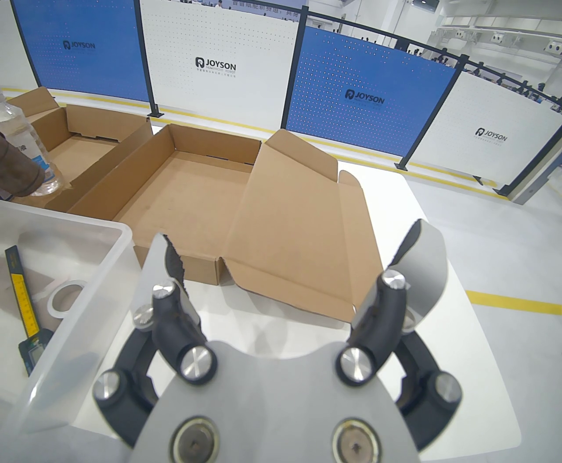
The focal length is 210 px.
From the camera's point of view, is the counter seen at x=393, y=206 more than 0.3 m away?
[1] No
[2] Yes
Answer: 2
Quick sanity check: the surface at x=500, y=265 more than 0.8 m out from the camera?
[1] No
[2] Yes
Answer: 2
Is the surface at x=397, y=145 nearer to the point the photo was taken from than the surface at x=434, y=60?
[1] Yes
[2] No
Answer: 2
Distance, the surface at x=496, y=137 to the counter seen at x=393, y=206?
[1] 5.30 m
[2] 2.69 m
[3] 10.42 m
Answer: 2
